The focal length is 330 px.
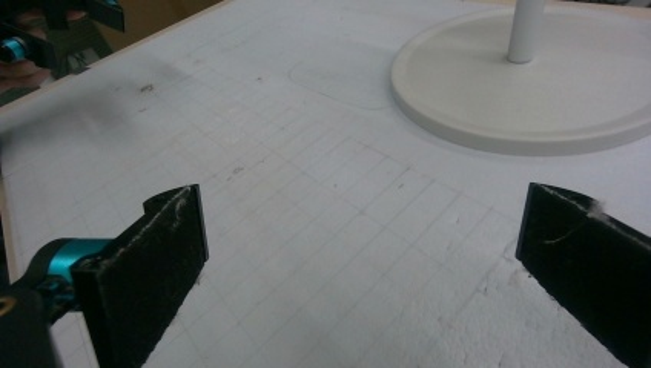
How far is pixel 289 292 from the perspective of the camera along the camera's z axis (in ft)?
0.601

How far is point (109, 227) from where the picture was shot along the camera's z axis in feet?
0.822

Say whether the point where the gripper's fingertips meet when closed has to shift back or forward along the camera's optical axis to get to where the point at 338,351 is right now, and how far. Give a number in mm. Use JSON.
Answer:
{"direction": "forward", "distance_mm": 44}

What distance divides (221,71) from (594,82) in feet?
1.184

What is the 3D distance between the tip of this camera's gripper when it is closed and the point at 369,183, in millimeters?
115

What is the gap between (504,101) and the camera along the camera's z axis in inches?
9.29

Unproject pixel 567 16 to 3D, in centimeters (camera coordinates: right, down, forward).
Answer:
(21.7, -15.0, 29.7)

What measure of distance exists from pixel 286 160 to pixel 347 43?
19.3cm

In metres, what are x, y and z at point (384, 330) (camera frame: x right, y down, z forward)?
(0.028, 0.071, 0.159)

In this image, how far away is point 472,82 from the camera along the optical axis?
0.855 feet

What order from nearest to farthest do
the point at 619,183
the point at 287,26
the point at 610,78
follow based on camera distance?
the point at 619,183
the point at 610,78
the point at 287,26

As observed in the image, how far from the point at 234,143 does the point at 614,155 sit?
0.270 m

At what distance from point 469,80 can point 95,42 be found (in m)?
2.513

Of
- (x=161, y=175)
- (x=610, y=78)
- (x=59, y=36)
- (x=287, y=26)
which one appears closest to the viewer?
(x=610, y=78)

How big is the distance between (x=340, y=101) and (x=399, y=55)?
7.4cm

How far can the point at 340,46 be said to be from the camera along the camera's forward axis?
1.238 feet

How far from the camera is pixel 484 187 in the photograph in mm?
202

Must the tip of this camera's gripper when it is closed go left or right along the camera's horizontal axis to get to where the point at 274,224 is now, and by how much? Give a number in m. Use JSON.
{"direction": "left", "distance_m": 0.043}

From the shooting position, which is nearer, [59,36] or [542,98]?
[542,98]

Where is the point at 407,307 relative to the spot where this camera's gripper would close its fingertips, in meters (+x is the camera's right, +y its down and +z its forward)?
(0.031, 0.055, 0.051)

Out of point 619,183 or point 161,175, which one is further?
point 161,175

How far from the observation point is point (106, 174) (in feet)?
0.986

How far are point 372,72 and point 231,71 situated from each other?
17.4 cm

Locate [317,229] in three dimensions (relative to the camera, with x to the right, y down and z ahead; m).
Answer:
(-0.006, 0.029, 0.209)

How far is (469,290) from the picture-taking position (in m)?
0.163

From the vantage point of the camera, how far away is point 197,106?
1.156ft

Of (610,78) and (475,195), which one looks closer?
(475,195)
